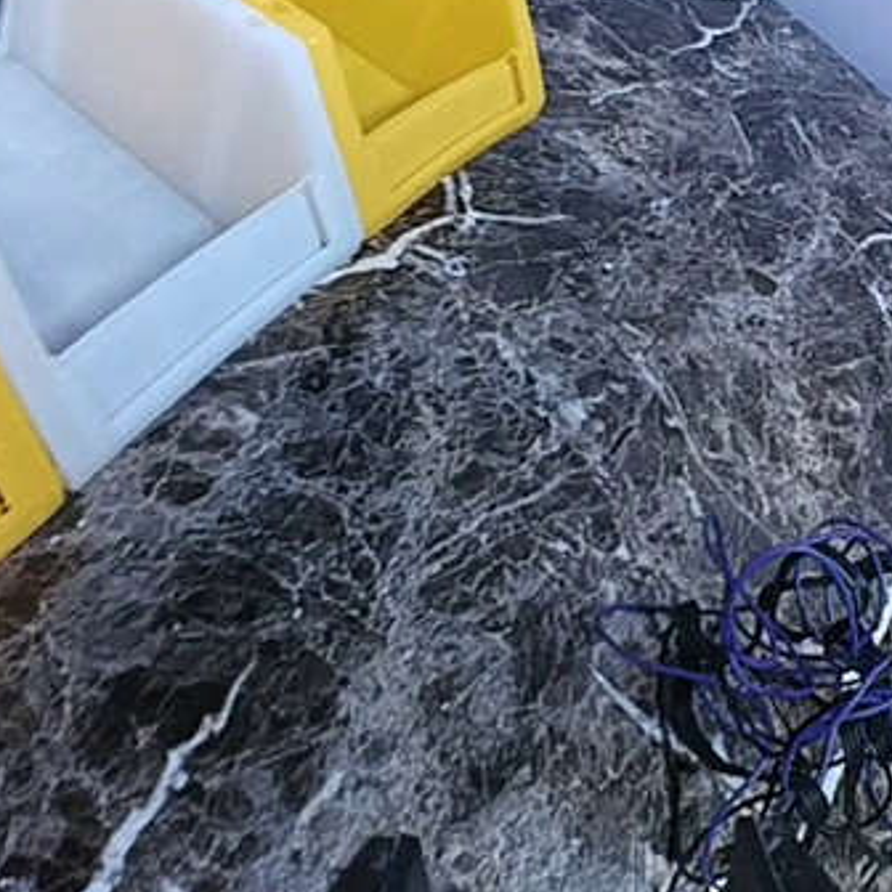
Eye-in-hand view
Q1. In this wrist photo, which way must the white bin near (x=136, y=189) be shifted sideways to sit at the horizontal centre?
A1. right

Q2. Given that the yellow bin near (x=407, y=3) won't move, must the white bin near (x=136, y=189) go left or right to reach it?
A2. right

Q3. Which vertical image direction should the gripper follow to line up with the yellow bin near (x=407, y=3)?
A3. up

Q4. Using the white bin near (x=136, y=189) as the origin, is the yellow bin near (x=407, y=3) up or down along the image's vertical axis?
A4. up

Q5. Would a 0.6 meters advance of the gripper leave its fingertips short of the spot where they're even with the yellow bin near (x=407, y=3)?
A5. no

